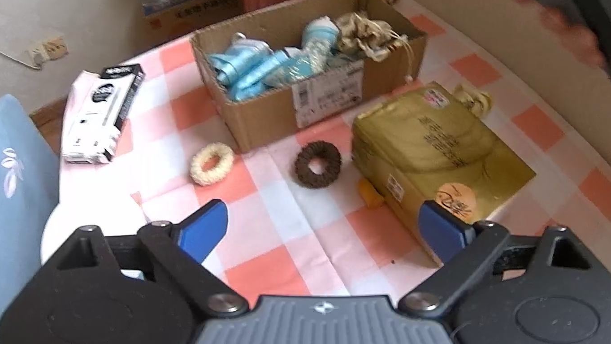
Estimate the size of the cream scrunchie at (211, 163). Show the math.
True size ~ 4.8 cm
Edge pixels: (193, 182), (229, 146)
Apparent size = sqrt((229 - 193)**2 + (182 - 146)**2) = 51 px
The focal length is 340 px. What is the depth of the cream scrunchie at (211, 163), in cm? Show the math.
Distance from the camera = focal length * true size / apparent size = 340 * 4.8 / 51 = 32.0 cm
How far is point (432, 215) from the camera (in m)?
0.115
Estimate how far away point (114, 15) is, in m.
1.017
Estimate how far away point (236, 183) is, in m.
0.296
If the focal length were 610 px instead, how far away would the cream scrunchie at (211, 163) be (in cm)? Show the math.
Distance from the camera = focal length * true size / apparent size = 610 * 4.8 / 51 = 57.4 cm
